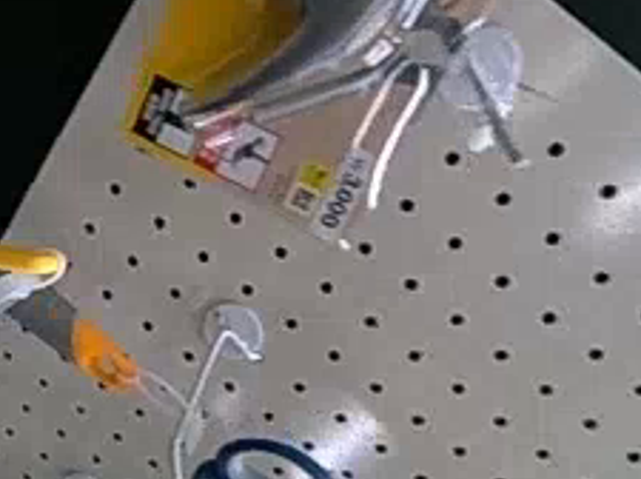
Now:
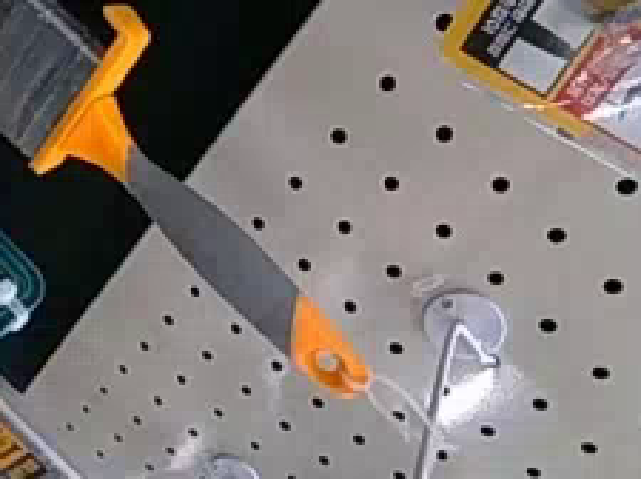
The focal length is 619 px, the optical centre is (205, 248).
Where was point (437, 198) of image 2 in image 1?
[194, 232]
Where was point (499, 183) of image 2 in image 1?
[235, 217]
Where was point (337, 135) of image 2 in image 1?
[114, 188]
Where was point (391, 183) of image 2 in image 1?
[159, 223]
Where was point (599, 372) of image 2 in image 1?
[333, 355]
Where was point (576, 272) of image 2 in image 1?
[300, 279]
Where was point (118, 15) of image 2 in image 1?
out of view
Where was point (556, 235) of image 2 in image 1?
[281, 252]
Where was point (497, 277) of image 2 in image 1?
[248, 289]
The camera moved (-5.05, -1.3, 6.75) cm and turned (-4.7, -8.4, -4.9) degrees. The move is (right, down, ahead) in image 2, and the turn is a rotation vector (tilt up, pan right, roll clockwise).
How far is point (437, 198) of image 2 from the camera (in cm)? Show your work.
Same point in image 1: (194, 232)
Lens distortion: small
Without the rotation = (194, 232) rotated by (4.7, 8.4, 4.9) degrees = (289, 184)
Disparity in x = 289 - 437 = -148 px
Pixels from centre = 289 - 205 = 84 px
Depth = (focal length * move right - pixels from centre * move ahead) / disparity = (619 * (-5.05) - 84 * 6.75) / (-148) = (-3125.95 - 567) / (-148) = -3692.95 / (-148) = 25.0 cm
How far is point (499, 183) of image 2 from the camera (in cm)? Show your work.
Same point in image 1: (235, 217)
Lens distortion: small
Without the rotation = (235, 217) rotated by (4.7, 8.4, 4.9) degrees = (333, 171)
Disparity in x = 333 - 499 = -166 px
Pixels from centre = 333 - 205 = 128 px
Depth = (focal length * move right - pixels from centre * move ahead) / disparity = (619 * (-5.05) - 128 * 6.75) / (-166) = (-3125.95 - 864) / (-166) = -3989.95 / (-166) = 24.0 cm
